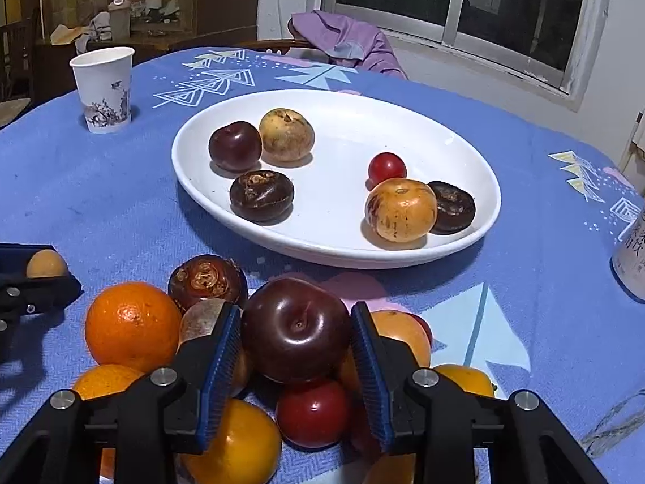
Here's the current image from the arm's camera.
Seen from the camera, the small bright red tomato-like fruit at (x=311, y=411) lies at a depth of 11.5 cm.
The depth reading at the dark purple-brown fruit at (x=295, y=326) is 11.1 cm.
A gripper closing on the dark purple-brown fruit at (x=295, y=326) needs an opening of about 3.9 cm.
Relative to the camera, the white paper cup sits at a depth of 28.0 cm.
